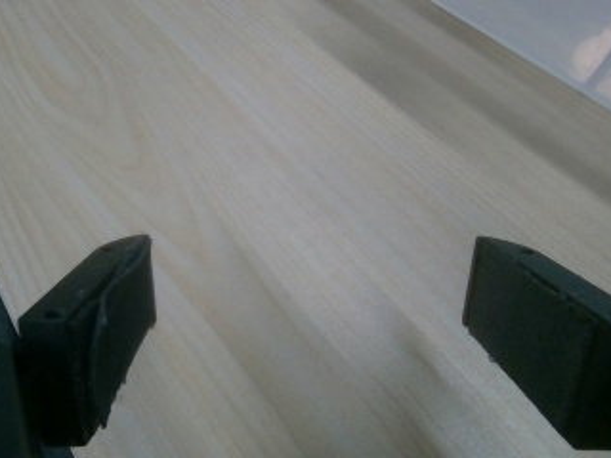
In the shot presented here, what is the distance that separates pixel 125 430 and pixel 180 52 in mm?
154

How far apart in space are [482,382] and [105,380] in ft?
0.331

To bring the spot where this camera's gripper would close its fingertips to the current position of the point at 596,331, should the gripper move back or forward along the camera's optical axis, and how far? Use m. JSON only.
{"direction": "back", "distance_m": 0.046}

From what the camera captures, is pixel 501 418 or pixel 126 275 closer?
pixel 126 275

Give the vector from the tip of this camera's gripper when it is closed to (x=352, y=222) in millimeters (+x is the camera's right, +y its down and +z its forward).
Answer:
(17, -9, 31)

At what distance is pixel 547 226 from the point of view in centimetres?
14.4

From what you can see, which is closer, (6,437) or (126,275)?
(6,437)

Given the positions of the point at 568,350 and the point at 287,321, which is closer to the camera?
the point at 568,350

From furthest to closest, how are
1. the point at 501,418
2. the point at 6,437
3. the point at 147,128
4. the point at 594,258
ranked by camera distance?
the point at 147,128
the point at 594,258
the point at 501,418
the point at 6,437

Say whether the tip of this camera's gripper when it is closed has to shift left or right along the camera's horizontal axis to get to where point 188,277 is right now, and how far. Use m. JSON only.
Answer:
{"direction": "left", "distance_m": 0.038}

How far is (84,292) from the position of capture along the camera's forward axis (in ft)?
0.218

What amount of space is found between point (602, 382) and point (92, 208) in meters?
0.150

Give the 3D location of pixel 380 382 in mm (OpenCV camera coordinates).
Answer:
(21, 44, 121)

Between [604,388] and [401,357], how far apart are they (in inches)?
2.36

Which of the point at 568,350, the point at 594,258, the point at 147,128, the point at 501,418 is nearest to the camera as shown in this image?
the point at 568,350

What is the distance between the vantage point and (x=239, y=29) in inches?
7.42

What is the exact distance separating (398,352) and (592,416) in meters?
0.058

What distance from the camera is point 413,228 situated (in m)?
0.143

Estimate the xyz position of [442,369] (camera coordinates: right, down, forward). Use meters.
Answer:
(0.039, 0.040, 0.123)

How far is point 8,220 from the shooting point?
5.69 inches

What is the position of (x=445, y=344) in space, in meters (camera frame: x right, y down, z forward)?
(0.041, 0.034, 0.126)

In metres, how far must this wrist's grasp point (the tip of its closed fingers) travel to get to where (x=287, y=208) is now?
0.037

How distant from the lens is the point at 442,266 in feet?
0.450

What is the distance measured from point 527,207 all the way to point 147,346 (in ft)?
0.437

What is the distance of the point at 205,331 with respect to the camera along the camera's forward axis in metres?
0.127

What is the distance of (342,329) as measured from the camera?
0.419ft

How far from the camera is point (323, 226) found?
0.143 meters
